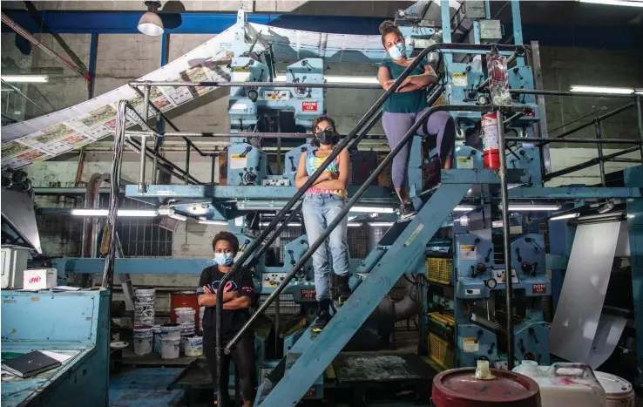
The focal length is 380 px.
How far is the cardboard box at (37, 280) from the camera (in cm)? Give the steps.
Edge pixels: (23, 279), (56, 278)
Actual size ≈ 33.1 cm
Size in pixels = √((56 - 23)² + (279 - 278)²) = 33 px
Distance from the camera = focal length × actual size / size in pixels = 380 × 33.1 / 33 = 381.2 cm
